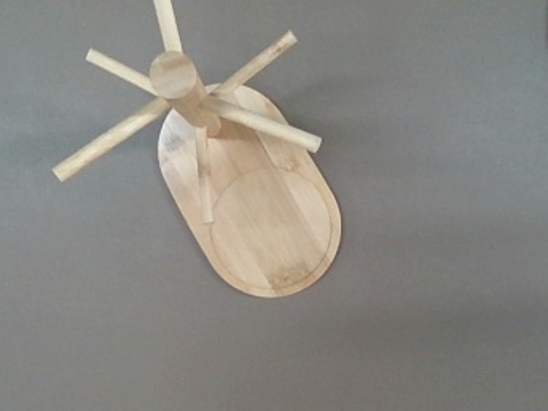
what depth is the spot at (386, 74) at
24.5in or so.
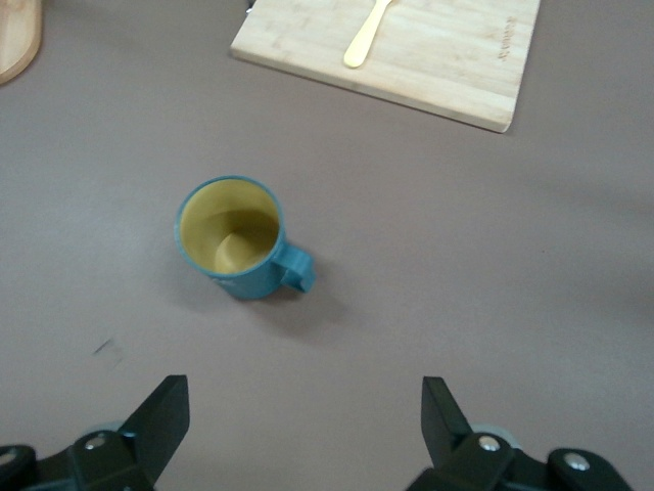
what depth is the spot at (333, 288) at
15.2in or so.
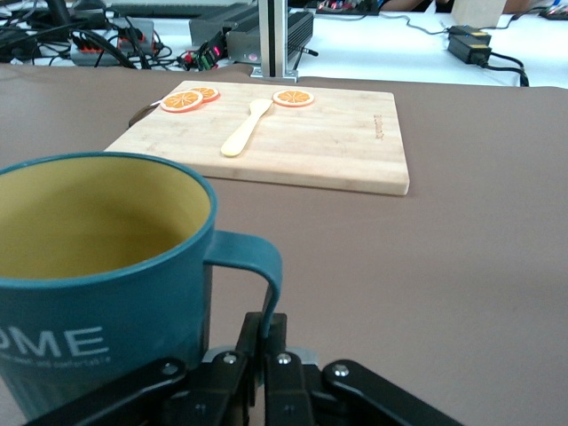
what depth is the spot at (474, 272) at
10.7in or so.
